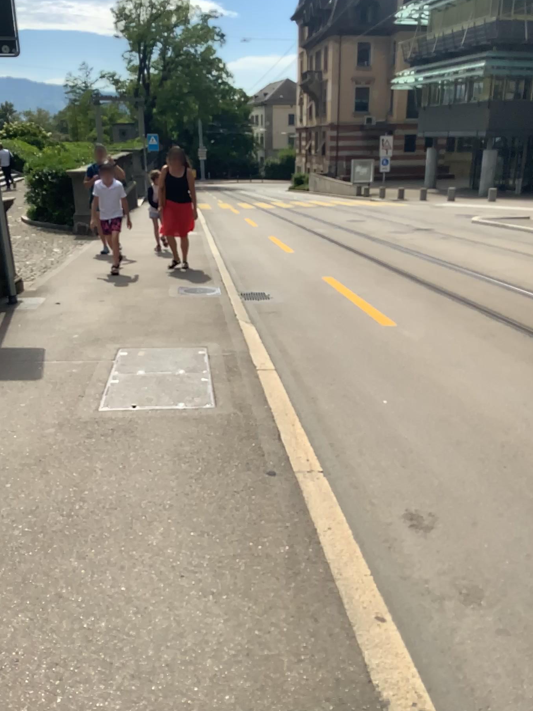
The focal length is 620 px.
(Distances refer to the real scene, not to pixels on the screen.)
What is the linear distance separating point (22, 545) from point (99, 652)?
0.73 metres

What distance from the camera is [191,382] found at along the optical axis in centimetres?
443

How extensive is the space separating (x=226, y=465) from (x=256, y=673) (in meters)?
1.39

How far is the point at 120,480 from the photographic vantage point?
302 cm

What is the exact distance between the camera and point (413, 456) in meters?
3.49

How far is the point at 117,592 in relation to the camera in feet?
7.30

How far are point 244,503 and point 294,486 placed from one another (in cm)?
31

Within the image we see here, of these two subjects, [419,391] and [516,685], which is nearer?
[516,685]

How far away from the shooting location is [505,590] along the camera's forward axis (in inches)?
93.8

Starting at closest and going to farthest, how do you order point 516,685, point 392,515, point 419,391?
point 516,685, point 392,515, point 419,391

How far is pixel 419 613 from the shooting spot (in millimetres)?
2262

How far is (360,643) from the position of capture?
6.64ft

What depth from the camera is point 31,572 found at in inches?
91.9

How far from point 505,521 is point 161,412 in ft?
6.81

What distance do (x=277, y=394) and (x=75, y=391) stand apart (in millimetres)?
1378

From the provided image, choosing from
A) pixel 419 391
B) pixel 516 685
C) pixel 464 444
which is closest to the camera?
pixel 516 685

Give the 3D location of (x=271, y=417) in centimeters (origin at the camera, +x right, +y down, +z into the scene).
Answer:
(3, 39, 384)

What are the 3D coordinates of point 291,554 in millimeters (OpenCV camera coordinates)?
(102, 793, 2481)

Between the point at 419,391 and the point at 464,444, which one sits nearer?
the point at 464,444

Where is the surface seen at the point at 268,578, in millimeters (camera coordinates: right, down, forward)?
(7, 833, 2331)

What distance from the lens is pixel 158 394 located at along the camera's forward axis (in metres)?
4.20

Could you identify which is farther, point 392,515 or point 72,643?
point 392,515

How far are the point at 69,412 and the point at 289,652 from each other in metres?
2.37
